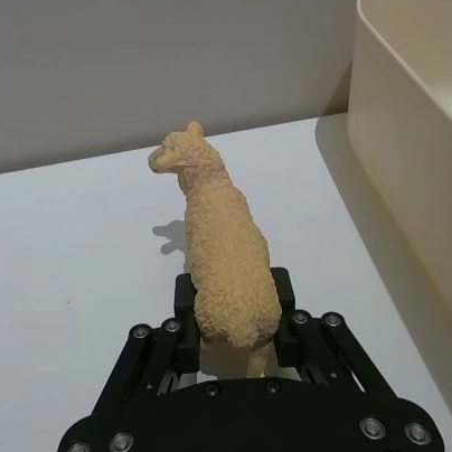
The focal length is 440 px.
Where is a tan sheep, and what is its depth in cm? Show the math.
Position in the image: (228, 259)
Edge pixels: (189, 260), (263, 237)
Span in pixels = √((263 - 189)² + (260 - 237)²) = 77 px
Actual span ≈ 2.9 cm
Depth = focal length × actual span / span in pixels = 440 × 2.9 / 77 = 16.6 cm
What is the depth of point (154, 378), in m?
0.131
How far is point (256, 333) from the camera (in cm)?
15.0
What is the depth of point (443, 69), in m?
0.253
